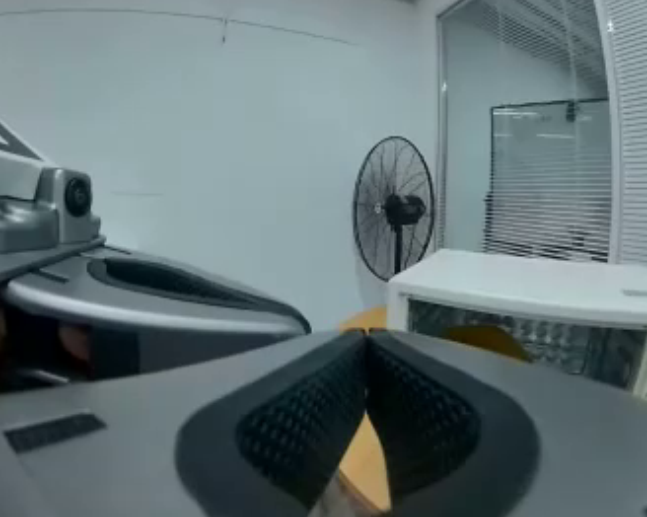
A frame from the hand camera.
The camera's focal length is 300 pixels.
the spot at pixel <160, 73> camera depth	1.451 meters.
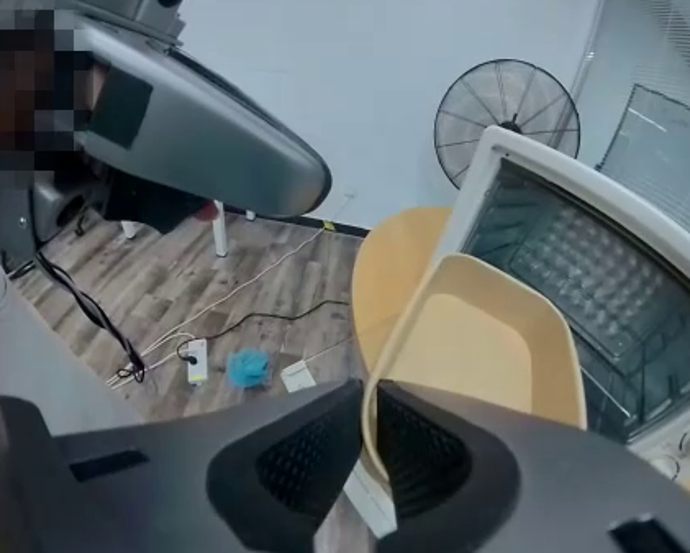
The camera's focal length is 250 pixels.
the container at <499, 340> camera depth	0.161 meters.
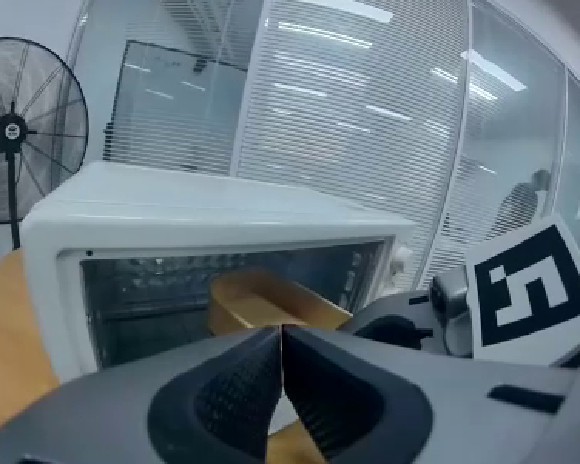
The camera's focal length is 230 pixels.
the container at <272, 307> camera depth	0.305 meters.
